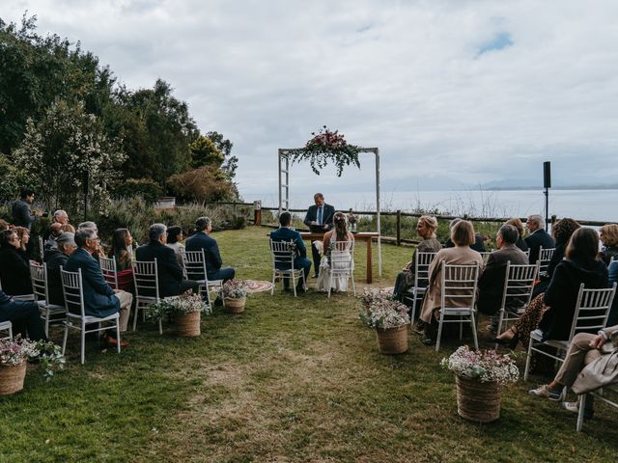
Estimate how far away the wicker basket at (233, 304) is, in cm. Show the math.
Endpoints: (223, 305), (245, 305)
Physical size ≈ 31.6 cm
Size in pixels = 245 - 223 = 22 px
Focal length ≈ 470 px
Distance = focal length · physical size / size in pixels = 470 · 31.6 / 22 = 675.1 cm
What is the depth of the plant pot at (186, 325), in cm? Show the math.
Endpoints: (189, 311), (189, 337)
Physical size ≈ 30.2 cm
Size in pixels = 337 - 311 = 26 px
Distance = focal length · physical size / size in pixels = 470 · 30.2 / 26 = 545.9 cm
